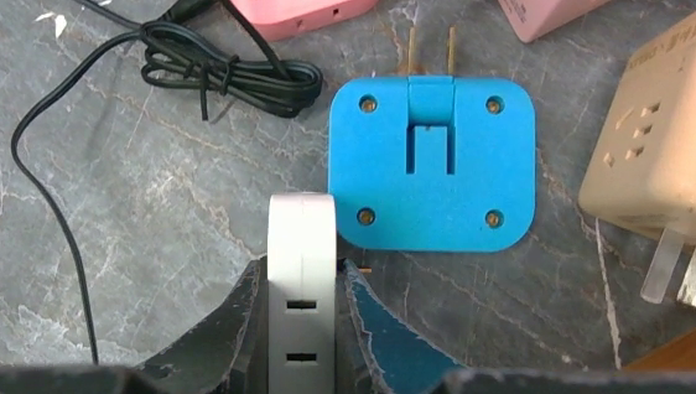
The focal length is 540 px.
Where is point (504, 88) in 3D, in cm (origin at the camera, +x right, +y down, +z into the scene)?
(4.9, -3.4, 17.2)

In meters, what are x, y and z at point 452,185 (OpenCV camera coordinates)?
(0.032, -0.004, 0.170)

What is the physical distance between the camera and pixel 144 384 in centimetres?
3.6

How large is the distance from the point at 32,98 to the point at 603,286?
21.1 cm

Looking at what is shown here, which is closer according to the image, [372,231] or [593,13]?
[372,231]

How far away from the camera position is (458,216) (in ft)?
0.56

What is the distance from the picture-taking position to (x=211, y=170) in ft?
0.61

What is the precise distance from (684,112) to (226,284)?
0.467 feet

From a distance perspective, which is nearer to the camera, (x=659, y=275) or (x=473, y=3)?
(x=659, y=275)

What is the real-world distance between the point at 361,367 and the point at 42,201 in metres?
0.16

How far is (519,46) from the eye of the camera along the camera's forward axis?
0.19 m

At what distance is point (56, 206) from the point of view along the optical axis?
186 millimetres

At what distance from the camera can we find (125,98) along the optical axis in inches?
7.41

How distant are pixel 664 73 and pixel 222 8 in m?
0.14

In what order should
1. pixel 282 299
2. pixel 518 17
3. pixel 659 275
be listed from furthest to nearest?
pixel 518 17, pixel 659 275, pixel 282 299

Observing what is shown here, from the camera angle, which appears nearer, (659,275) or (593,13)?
(659,275)

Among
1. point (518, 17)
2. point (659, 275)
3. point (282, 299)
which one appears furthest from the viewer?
point (518, 17)

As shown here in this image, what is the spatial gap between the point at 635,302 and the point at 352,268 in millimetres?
109

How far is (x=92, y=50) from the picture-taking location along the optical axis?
19.0 centimetres

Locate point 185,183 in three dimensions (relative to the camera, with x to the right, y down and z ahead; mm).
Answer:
(-58, -5, 186)

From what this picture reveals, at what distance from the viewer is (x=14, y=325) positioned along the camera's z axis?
183 millimetres

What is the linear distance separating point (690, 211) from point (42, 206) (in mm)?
199

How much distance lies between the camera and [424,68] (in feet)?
0.62
